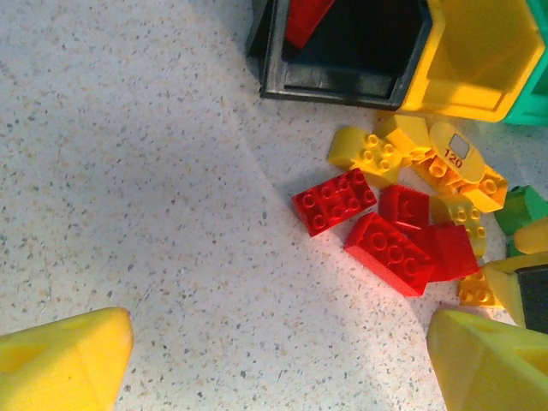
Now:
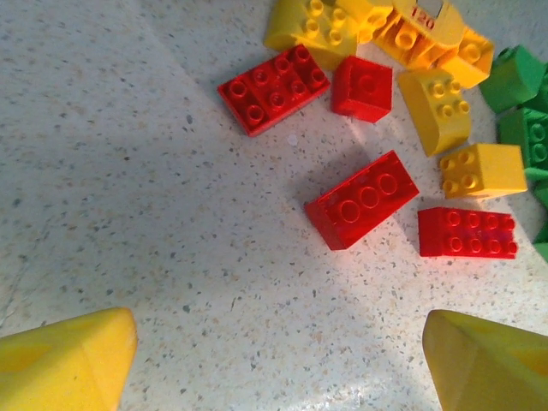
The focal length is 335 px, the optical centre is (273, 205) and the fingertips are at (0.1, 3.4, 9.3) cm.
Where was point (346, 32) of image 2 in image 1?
[393, 162]
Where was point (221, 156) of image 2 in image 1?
[284, 248]
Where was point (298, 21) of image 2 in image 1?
[357, 151]
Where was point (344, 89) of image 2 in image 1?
[391, 210]
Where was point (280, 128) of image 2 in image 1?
[332, 230]
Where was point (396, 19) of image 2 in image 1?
[432, 155]
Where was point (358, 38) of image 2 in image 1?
[401, 164]
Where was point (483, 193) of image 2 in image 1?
[493, 307]
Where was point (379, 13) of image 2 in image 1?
[420, 150]
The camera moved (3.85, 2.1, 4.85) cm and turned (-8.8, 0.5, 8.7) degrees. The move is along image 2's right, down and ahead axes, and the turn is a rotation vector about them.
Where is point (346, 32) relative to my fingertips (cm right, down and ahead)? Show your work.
Match in image 1: (393, 162)
Lens distortion: small
Without the rotation = (393, 162) rotated by (8.8, -0.5, -8.7) degrees = (382, 90)
Shift in y = 90 - 32 = 58 px
Pixels from centre = 90 - 205 = -115 px
Depth = (focal length * move down - pixels from centre * move ahead) / shift = (335 * 2.1 - (-115) * 4.85) / 58 = (703.5 - (-557.75)) / 58 = 1261.25 / 58 = 21.7 cm
Right of the camera = (x - centre x) * depth / focal length = (346 - 273) * 21.7 / 335 = 4.7 cm
Down from the camera = (y - centre y) * depth / focal length = (32 - 205) * 21.7 / 335 = -11.2 cm
Offset = (right, down, depth) - fingertips = (4.7, -11.2, 21.7) - (0.1, 3.4, 9.3) = (4.6, -14.6, 12.4) cm
If I closed now, would that point be between the fingertips? no
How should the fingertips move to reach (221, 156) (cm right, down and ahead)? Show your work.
Match in image 1: (284, 248)
Lens distortion: small
Without the rotation = (284, 248) rotated by (8.8, -0.5, -8.7) degrees = (283, 195)
Shift in x = 283 - 221 = 62 px
Pixels from centre = 283 - 273 = 10 px
Depth = (focal length * move right - pixels from centre * move ahead) / shift = (335 * 3.85 - 10 * 4.85) / 62 = (1289.75 - 48.5) / 62 = 1241.25 / 62 = 20.0 cm
Right of the camera = (x - centre x) * depth / focal length = (221 - 273) * 20.0 / 335 = -3.1 cm
Down from the camera = (y - centre y) * depth / focal length = (156 - 205) * 20.0 / 335 = -2.9 cm
Offset = (right, down, depth) - fingertips = (-3.1, -2.9, 20.0) - (0.1, 3.4, 9.3) = (-3.2, -6.3, 10.7) cm
If I closed now, would that point be between the fingertips? no
